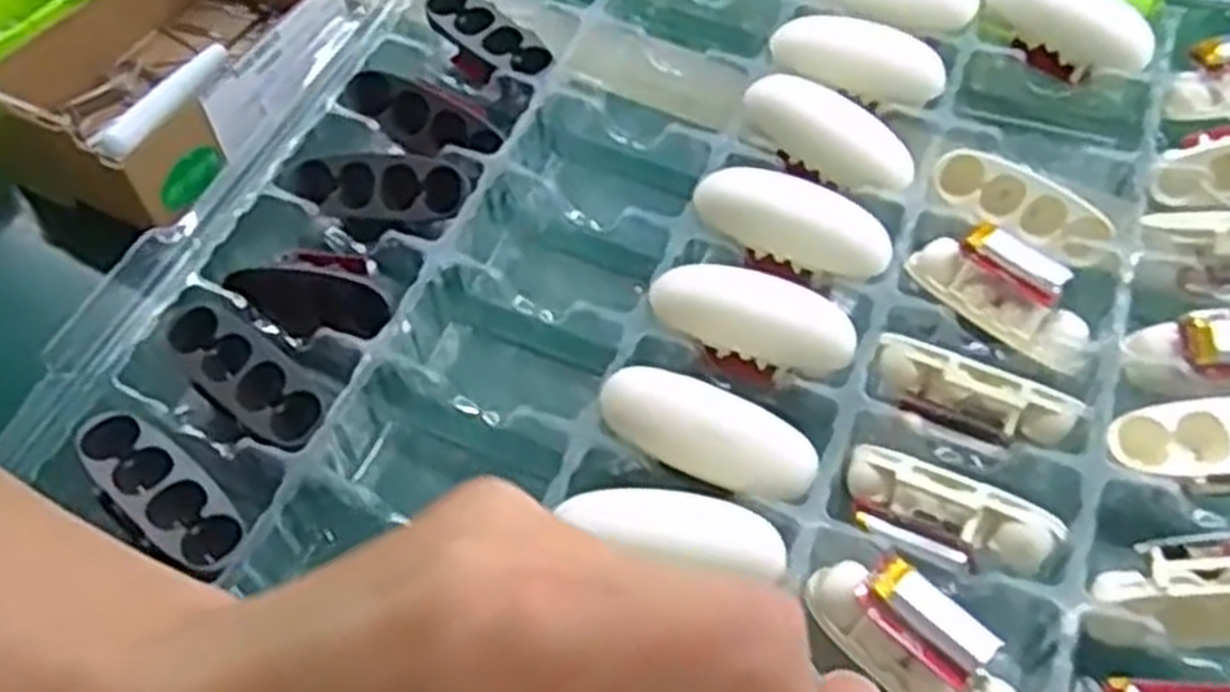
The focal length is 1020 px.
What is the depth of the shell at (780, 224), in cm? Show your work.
Edge pixels: (697, 187), (891, 261)
Real size ≈ 7.0 cm
Apparent size = √((891 - 697)² + (261 - 187)²) = 208 px
Distance from the camera = focal length × real size / apparent size = 1020 × 7.0 / 208 = 34.3 cm
